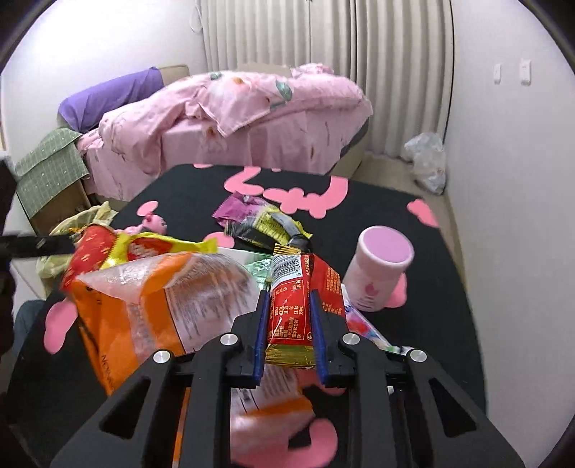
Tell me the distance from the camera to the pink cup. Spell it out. sixteen centimetres
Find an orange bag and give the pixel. (151,310)
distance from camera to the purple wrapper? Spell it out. twenty-nine centimetres
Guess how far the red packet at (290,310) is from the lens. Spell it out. ten centimetres
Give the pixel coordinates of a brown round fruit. brown round fruit not visible
